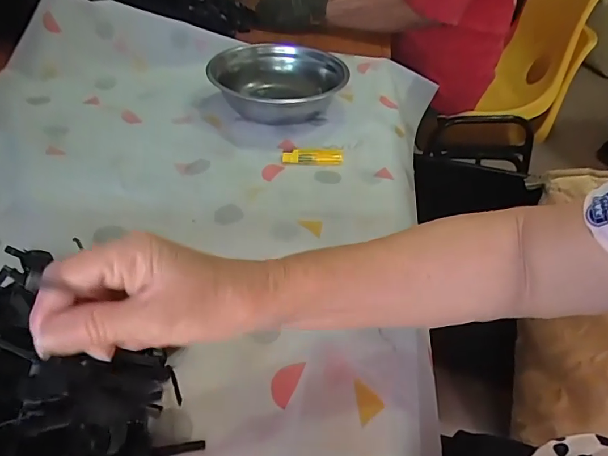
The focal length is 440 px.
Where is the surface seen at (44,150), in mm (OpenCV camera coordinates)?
(-326, -98, 559)

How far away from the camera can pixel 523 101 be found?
112.6 centimetres

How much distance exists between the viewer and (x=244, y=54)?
2.346 ft

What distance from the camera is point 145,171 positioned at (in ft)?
1.781

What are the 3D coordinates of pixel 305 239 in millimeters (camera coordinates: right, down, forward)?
(2, 12, 478)

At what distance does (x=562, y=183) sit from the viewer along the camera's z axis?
0.650 metres

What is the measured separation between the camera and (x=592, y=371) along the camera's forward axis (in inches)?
25.18

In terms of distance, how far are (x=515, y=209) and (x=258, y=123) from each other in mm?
401

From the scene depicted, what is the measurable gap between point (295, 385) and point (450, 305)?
133 millimetres

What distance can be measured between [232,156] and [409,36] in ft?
1.774

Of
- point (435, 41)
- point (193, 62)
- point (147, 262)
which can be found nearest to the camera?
point (147, 262)

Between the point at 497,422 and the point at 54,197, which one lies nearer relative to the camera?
the point at 54,197

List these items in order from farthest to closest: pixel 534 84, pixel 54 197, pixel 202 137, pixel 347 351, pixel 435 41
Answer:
pixel 534 84 → pixel 435 41 → pixel 202 137 → pixel 54 197 → pixel 347 351

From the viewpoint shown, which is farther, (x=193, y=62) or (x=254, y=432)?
(x=193, y=62)

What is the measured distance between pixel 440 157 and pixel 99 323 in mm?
1041

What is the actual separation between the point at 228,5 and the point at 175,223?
675mm

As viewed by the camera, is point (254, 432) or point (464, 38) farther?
point (464, 38)

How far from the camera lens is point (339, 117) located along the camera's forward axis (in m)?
0.659

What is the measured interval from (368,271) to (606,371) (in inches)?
20.96

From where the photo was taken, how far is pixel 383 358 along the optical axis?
36.6 centimetres

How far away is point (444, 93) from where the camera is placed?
1023mm

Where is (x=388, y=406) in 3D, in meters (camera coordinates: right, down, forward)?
(0.065, 0.137, 0.341)

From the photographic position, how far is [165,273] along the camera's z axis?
0.240 metres
